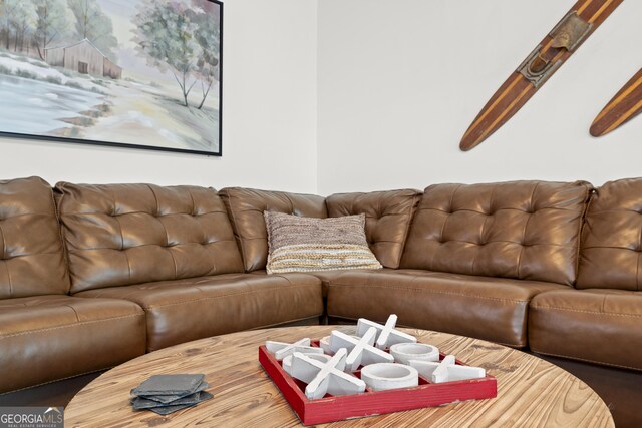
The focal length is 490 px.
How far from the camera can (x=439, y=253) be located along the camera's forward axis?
2496mm

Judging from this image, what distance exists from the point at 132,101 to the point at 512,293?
6.93 ft

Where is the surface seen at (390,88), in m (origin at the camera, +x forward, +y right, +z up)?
(3.33, 0.48, 0.86)

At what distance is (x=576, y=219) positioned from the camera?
2219mm

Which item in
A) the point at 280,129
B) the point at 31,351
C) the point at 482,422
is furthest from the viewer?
the point at 280,129

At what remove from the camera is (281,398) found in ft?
2.94

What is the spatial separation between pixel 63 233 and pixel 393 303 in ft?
4.73

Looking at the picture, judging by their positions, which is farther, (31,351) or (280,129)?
(280,129)

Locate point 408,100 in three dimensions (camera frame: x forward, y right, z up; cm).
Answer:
(323, 58, 75)

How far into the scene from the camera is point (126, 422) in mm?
794

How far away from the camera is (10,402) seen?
1358mm

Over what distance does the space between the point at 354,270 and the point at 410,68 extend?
4.97ft

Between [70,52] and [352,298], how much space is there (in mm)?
1802

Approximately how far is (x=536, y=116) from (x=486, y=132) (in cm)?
28

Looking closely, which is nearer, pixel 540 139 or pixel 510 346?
pixel 510 346

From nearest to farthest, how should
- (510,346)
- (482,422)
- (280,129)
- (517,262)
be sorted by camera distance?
(482,422)
(510,346)
(517,262)
(280,129)

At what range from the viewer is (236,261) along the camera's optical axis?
2.57 metres

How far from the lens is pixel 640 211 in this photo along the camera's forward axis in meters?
2.08

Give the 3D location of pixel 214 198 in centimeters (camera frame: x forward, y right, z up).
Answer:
(268, -59, 8)

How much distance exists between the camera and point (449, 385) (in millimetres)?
860

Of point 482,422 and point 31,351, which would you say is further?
point 31,351

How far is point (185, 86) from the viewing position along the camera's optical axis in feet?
9.44

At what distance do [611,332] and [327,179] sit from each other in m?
2.40
